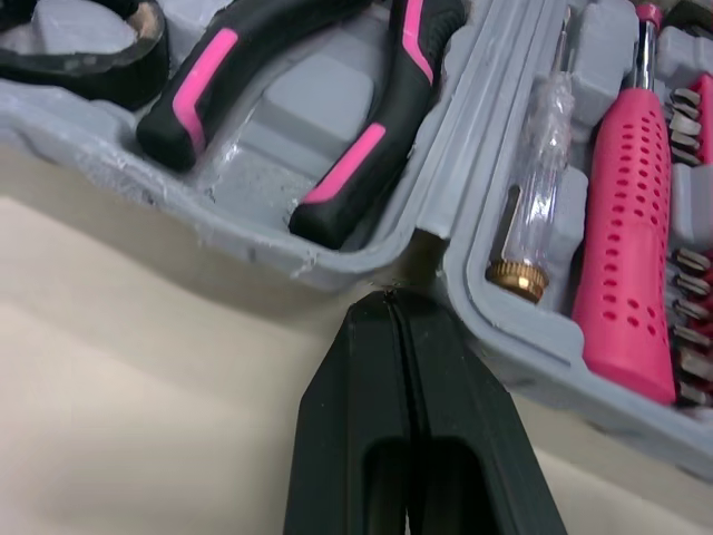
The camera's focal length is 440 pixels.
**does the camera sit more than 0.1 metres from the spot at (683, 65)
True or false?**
True.

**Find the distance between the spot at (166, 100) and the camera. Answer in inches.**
3.3 inches.

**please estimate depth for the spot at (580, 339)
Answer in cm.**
8.7 centimetres.

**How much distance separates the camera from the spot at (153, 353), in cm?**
9.0 centimetres.

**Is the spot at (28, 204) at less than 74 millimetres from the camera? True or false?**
False.

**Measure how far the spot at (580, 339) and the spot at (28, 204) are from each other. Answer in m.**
0.120 metres.

